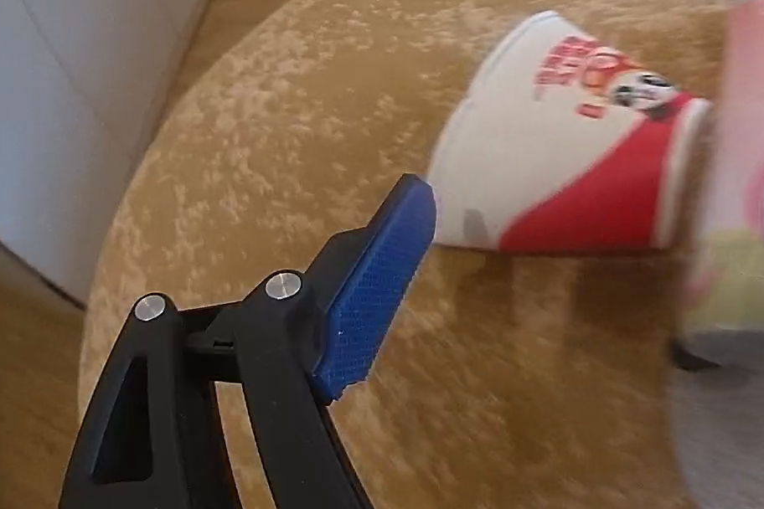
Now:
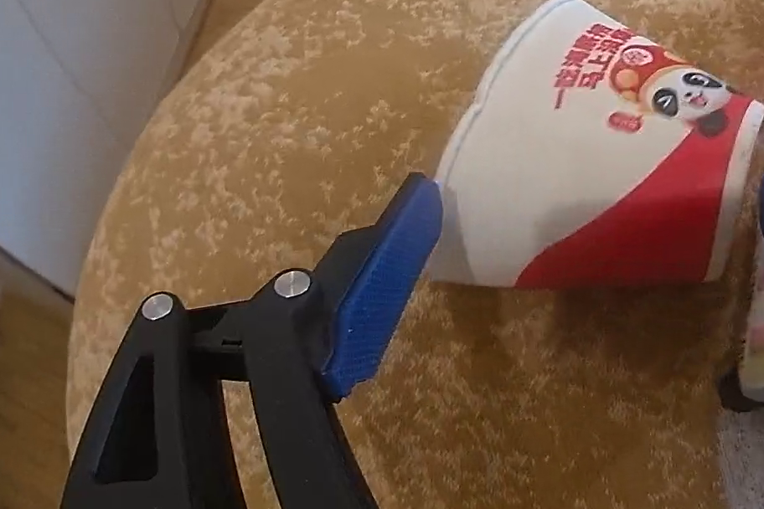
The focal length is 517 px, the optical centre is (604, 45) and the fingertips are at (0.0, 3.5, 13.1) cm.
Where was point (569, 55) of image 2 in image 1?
[547, 60]
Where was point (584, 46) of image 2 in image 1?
[560, 53]
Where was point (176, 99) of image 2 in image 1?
[200, 91]
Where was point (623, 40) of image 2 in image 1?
[593, 49]
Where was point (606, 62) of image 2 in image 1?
[578, 65]
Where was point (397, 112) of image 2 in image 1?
[400, 106]
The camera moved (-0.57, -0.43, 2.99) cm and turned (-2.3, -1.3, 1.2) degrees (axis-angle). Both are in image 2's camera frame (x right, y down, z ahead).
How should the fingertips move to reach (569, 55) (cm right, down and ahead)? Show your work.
Same point in image 1: (547, 60)
Lens distortion: small
With the camera's turn undone = (547, 60) rotated by (2.3, 1.3, -1.2) degrees = (559, 40)
Parallax in y = 40 - 55 = -15 px
Pixels from centre = 40 - 45 = -5 px
Depth = (focal length * move down - pixels from centre * move ahead) / parallax = (517 * (-0.43) - (-5) * 2.99) / (-15) = (-222.31 - (-14.95)) / (-15) = -207.36 / (-15) = 13.8 cm
Right of the camera = (x - centre x) * depth / focal length = (569 - 604) * 13.8 / 517 = -0.9 cm
Down from the camera = (y - centre y) * depth / focal length = (55 - 45) * 13.8 / 517 = 0.3 cm
From the fingertips = (right, down, depth) - fingertips = (-0.9, 0.3, 13.8) - (0.0, 3.5, 13.1) = (-0.9, -3.2, 0.7) cm
Is that point where the fingertips would close? no
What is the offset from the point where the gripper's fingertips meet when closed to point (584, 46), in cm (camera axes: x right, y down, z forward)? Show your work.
Same point in image 1: (560, 53)
Lens distortion: small
With the camera's turn undone = (560, 53) rotated by (2.3, 1.3, -1.2) degrees = (572, 33)
Parallax in y = 33 - 46 = -13 px
Pixels from centre = 33 - 45 = -12 px
Depth = (focal length * move down - pixels from centre * move ahead) / parallax = (517 * (-0.43) - (-12) * 2.99) / (-13) = (-222.31 - (-35.88)) / (-13) = -186.43 / (-13) = 14.3 cm
Right of the camera = (x - centre x) * depth / focal length = (584 - 604) * 14.3 / 517 = -0.6 cm
Down from the camera = (y - centre y) * depth / focal length = (46 - 45) * 14.3 / 517 = 0.0 cm
From the fingertips = (right, down, depth) - fingertips = (-0.6, 0.0, 14.3) - (0.0, 3.5, 13.1) = (-0.6, -3.5, 1.2) cm
Is that point where the fingertips would close? no
